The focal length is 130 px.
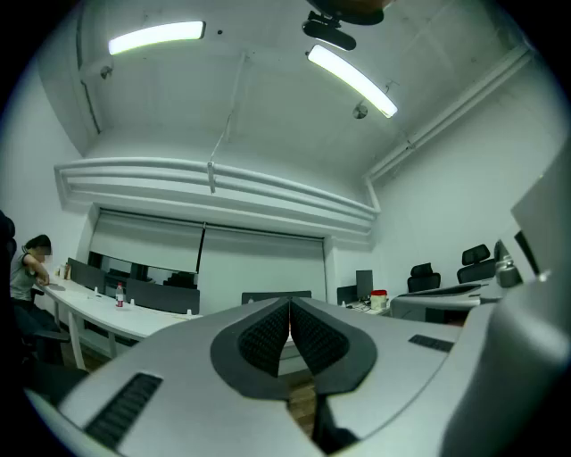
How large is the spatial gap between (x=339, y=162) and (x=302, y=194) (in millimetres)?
1353

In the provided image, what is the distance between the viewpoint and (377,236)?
2293 mm

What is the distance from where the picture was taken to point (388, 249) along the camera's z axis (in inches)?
81.16

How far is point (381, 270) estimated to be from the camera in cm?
210.2

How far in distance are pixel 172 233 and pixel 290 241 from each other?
1644mm

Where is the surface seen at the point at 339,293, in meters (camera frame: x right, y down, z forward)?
(0.741, 0.891, 1.728)

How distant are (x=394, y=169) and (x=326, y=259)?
2.168 meters

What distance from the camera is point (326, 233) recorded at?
6.808 feet

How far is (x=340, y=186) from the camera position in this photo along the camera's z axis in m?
2.438

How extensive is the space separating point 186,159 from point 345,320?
2324mm

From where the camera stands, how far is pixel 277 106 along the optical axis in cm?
158.5

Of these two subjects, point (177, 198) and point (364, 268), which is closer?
point (177, 198)

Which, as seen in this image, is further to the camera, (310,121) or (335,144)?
(335,144)

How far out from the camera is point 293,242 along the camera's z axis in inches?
79.99

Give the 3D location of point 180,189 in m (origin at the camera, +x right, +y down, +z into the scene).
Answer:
(-1.281, -0.488, 1.355)

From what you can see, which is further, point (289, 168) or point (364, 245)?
point (364, 245)

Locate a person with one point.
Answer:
(22, 272)

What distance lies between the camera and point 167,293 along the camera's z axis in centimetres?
100.5
